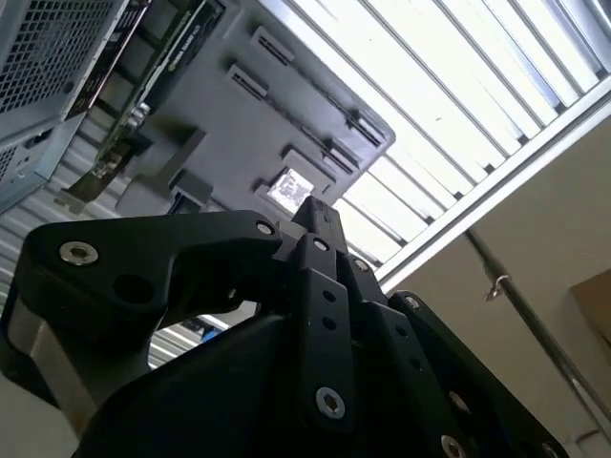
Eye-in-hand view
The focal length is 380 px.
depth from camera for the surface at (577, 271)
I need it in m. 1.412 m
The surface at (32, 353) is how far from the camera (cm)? 7.2 cm
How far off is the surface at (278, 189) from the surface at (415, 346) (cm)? 30.3 cm
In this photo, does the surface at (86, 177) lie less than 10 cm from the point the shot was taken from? no
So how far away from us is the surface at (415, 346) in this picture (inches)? 3.5 in
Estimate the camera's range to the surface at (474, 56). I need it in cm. 33.0 cm
